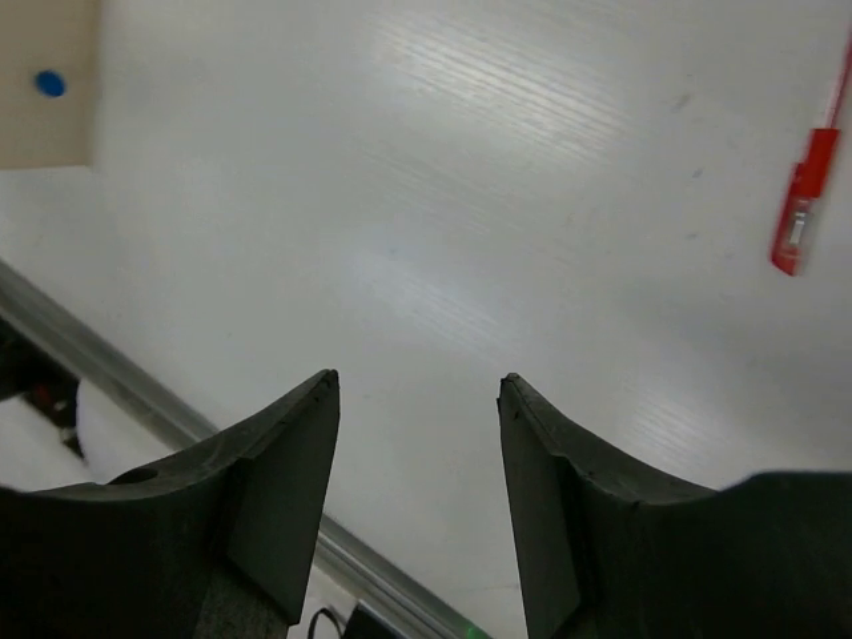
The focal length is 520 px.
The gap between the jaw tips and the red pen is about 21 cm.
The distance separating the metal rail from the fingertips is 38 cm.
